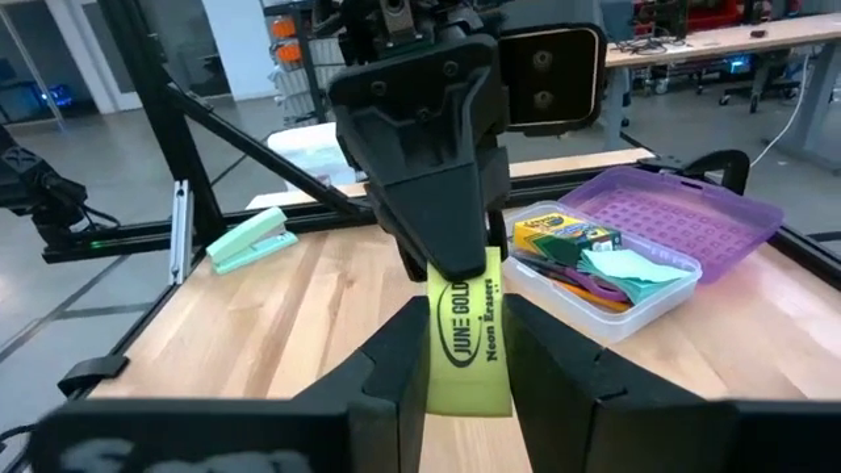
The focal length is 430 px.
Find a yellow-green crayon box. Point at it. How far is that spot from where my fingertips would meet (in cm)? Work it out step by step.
Where the fingertips would meet: pixel (463, 311), depth: about 10.9 cm
Yellow-green crayon box: pixel (553, 235), depth: about 46.1 cm
Forward = object depth - fingertip depth = 46.1 - 10.9 = 35.2 cm
Right of the fingertips: about 13.2 cm
Down from the fingertips: about -2.2 cm
Total distance = sqrt(forward^2 + right^2 + down^2) = sqrt(35.2^2 + 13.2^2 + (-2.2)^2) = 37.7 cm
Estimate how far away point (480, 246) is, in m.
0.114
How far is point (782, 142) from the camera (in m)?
2.707
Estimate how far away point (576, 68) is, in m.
0.178
